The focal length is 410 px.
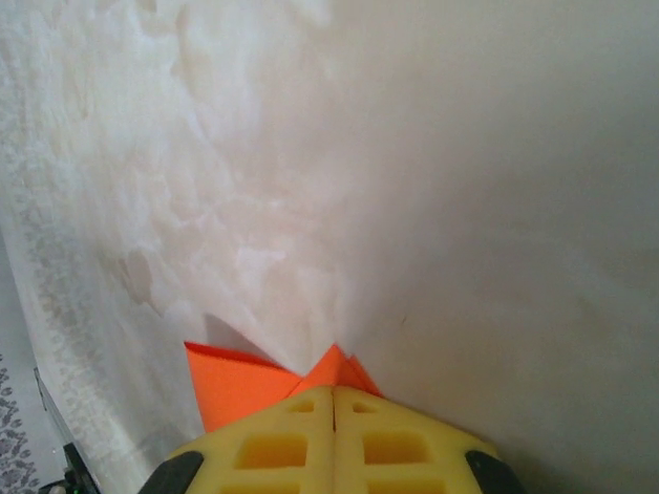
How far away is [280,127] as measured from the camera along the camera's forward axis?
0.289ft

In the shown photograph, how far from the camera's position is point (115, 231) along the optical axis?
0.615 feet

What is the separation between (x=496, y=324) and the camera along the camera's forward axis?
2.44 inches

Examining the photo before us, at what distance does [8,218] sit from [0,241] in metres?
0.18

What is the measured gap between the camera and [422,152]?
0.07 m

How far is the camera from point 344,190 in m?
0.08

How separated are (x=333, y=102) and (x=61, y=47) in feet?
0.57

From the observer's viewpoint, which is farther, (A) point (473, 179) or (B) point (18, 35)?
(B) point (18, 35)

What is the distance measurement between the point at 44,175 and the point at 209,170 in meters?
0.23

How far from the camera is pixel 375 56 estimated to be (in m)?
0.07

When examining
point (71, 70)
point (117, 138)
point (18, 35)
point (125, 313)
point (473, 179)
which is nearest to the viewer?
point (473, 179)

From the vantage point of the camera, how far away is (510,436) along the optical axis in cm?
6.4

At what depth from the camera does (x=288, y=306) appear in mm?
101

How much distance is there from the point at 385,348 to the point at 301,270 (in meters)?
0.03

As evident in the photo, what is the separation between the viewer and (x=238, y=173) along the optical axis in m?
0.10

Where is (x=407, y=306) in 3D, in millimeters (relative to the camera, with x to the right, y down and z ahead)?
(14, 11, 74)

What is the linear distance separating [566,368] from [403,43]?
0.173ft

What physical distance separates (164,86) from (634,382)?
13.0 cm

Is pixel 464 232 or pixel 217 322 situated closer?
pixel 464 232

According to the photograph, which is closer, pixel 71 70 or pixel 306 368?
pixel 306 368

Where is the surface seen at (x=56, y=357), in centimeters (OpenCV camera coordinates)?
(-29.5, 11.9, 44.0)

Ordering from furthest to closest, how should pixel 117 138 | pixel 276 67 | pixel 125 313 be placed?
pixel 125 313 > pixel 117 138 > pixel 276 67

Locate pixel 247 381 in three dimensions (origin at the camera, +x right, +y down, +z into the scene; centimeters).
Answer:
(-2.3, 3.8, 11.7)
